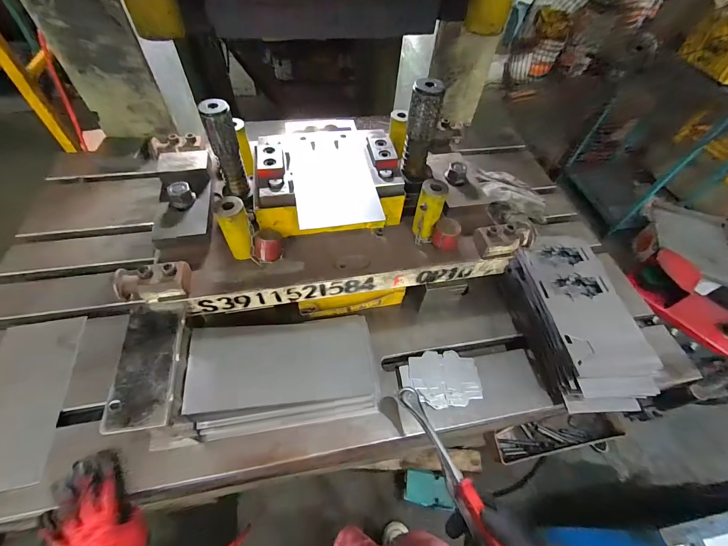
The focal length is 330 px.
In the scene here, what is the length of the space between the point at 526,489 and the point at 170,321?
137.7 centimetres

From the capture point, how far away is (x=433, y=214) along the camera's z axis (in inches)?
20.59

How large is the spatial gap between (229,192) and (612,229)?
256.0 centimetres

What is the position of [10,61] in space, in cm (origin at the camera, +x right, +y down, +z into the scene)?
(-84.1, -50.4, 78.8)

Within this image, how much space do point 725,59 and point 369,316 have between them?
2.253m

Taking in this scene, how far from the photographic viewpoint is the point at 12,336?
551mm

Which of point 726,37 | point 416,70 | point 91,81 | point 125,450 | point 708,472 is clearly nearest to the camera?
point 125,450

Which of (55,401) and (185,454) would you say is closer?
(185,454)

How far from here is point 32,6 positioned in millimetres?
627

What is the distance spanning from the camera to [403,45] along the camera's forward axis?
103.3cm

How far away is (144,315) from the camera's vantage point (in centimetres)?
45.7

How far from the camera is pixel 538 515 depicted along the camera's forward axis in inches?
47.87

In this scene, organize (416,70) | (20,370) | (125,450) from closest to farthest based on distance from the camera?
(125,450), (20,370), (416,70)

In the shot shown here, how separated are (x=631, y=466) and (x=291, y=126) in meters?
1.882

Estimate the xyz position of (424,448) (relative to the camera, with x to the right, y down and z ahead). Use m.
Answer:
(0.228, 0.658, 1.242)

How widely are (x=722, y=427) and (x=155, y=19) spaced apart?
193.8cm

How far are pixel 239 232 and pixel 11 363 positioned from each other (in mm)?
443

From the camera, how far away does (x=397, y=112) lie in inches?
24.22

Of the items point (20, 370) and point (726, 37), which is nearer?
point (20, 370)

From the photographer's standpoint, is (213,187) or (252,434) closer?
(252,434)

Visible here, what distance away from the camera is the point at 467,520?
0.391 metres

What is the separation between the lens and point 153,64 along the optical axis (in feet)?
2.530

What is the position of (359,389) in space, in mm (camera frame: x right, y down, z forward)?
(-7, 182, 519)
